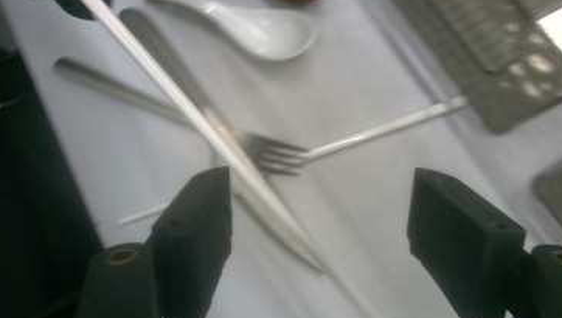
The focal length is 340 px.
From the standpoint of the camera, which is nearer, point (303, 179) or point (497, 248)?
point (497, 248)

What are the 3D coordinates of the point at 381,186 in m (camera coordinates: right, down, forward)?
(0.066, 0.019, 0.222)

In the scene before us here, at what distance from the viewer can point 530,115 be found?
7.95 inches

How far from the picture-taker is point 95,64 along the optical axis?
0.24 m

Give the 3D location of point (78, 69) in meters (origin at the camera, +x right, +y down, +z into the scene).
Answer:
(-0.141, -0.063, 0.239)

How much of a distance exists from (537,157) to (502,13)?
0.359 ft

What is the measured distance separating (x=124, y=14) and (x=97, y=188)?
5.10 inches

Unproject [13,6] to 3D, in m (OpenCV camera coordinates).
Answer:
(-0.196, -0.112, 0.255)

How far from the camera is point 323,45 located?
250 mm

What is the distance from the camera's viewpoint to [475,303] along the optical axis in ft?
0.23

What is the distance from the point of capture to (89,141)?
8.96 inches

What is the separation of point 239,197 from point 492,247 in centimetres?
16.6

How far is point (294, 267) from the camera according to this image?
0.21 meters

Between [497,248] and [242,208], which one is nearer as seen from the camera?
[497,248]

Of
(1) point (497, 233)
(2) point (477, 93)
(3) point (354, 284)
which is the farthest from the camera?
(2) point (477, 93)

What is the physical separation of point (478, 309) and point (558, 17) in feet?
0.64

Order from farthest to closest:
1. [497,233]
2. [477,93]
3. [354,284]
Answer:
[477,93] → [354,284] → [497,233]

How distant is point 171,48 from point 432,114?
0.19 meters

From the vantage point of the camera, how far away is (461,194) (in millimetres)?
82

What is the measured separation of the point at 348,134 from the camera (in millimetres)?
232

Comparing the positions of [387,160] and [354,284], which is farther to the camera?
[387,160]

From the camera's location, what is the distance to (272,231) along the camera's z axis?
0.21m

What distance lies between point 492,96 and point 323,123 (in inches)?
4.37
